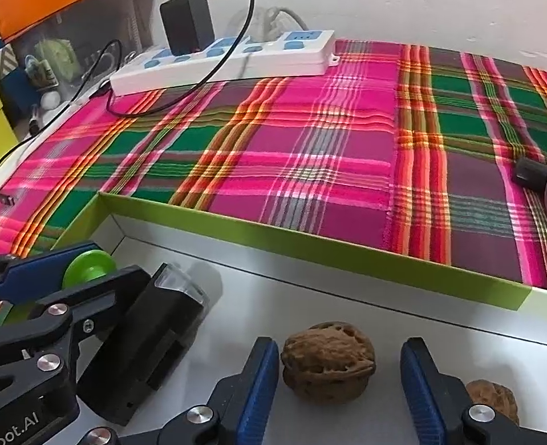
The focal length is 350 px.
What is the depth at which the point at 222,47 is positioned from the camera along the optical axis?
338mm

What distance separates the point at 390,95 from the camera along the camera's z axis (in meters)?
0.261

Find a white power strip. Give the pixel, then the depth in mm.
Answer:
(282,61), 301 mm

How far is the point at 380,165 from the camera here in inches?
7.89

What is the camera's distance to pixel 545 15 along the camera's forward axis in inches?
10.59

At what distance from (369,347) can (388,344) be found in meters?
0.025

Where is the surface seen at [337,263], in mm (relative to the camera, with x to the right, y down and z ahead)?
(24, 15, 127)

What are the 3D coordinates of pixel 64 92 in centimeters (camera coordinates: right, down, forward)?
(-31.6, -19.5, 43.0)

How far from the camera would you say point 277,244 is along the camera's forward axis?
13.5cm

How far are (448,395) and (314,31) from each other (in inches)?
14.06

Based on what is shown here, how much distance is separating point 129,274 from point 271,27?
300mm

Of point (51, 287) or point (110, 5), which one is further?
point (110, 5)

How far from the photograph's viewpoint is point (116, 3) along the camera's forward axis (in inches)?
16.81

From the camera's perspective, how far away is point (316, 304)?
0.142m

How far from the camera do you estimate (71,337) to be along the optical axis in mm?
92

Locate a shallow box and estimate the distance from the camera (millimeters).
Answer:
[316,250], 127 millimeters

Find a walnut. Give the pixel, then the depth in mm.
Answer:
[329, 361], 100 mm

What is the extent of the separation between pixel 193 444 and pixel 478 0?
470mm

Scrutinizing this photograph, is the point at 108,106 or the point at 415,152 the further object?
the point at 108,106
